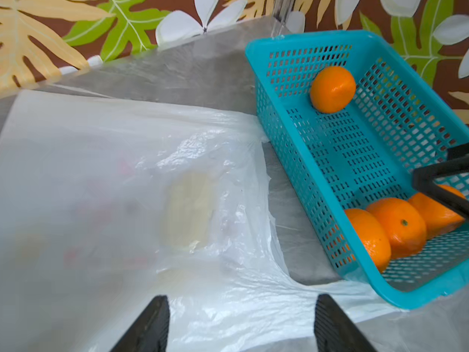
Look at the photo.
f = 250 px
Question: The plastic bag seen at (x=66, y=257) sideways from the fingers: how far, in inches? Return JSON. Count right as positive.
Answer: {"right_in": -7.4}

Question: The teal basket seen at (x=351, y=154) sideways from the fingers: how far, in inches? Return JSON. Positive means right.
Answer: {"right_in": 7.3}

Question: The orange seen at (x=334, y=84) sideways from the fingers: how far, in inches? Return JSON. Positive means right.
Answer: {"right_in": 6.0}

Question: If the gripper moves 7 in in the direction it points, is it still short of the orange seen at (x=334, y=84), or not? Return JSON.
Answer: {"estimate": true}

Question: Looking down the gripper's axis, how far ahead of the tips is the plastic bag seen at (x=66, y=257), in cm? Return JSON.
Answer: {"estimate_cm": 13.9}

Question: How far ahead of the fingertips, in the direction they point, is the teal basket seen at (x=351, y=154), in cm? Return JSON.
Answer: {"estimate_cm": 32.7}

